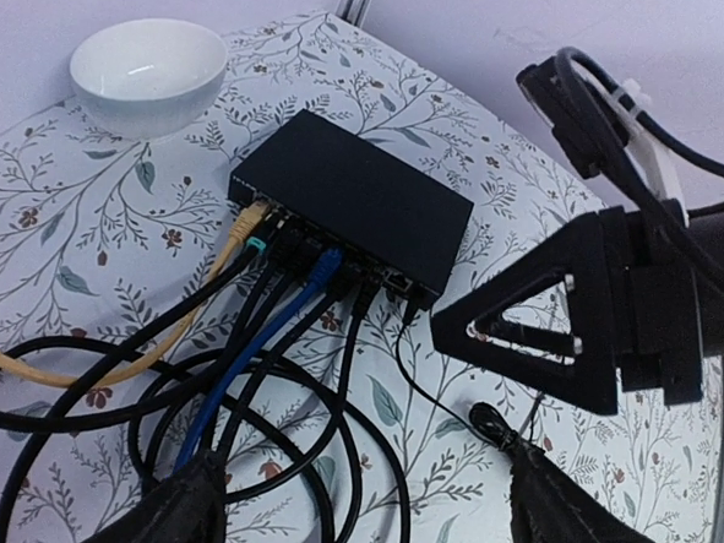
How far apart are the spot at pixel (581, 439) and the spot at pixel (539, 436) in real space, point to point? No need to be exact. 4 cm
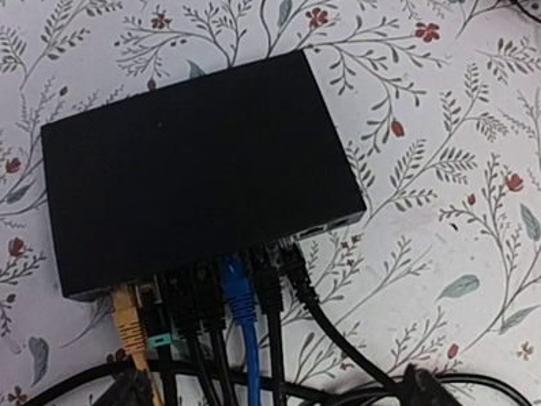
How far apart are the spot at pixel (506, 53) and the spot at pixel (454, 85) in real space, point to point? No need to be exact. 5 cm
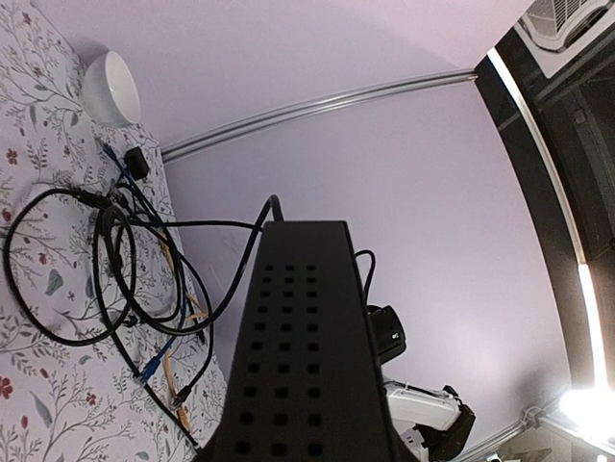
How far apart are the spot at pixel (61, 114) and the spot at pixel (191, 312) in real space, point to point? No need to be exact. 43 cm
